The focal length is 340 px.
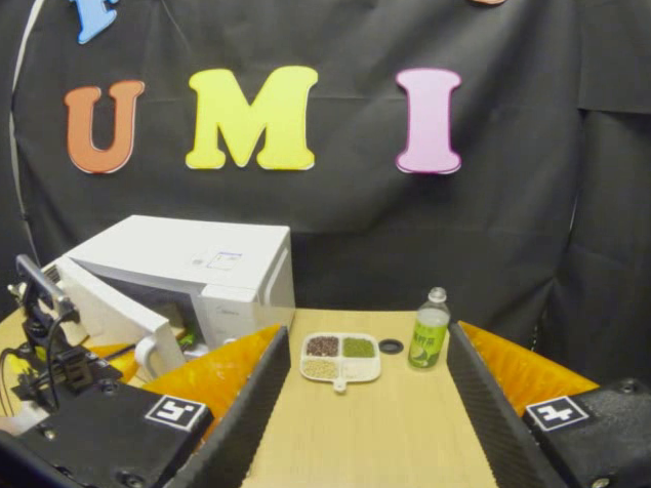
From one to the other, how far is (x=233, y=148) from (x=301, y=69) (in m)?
0.286

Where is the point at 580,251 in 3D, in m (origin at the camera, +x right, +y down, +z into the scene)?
(0.695, 0.049, 0.709)

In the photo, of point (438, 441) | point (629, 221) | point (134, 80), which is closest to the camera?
point (438, 441)

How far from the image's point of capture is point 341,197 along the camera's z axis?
80.4 cm

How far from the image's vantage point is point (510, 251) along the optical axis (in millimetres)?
809

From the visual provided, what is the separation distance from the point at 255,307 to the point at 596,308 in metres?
0.831

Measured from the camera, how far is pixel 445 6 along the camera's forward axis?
58.0 centimetres

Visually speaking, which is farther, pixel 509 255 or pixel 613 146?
pixel 509 255

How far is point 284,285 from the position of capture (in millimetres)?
649

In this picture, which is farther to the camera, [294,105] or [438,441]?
[294,105]

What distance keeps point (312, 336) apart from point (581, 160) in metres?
0.871

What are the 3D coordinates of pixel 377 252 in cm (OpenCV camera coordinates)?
(13.5, 2.7, 84.9)

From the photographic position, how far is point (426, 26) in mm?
613

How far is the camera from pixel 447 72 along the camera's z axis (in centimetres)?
65.2

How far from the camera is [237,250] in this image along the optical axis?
1.905 feet

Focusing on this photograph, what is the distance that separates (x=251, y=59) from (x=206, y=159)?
1.037 feet

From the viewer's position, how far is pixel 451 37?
2.034 ft

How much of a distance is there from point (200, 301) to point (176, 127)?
574 millimetres

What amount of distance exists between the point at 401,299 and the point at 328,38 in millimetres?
813

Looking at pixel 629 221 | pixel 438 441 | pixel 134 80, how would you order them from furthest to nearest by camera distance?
pixel 134 80 > pixel 629 221 > pixel 438 441

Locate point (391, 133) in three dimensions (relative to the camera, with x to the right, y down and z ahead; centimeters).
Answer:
(15.5, -29.8, 73.6)

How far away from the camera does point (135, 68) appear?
675mm

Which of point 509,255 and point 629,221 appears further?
point 509,255
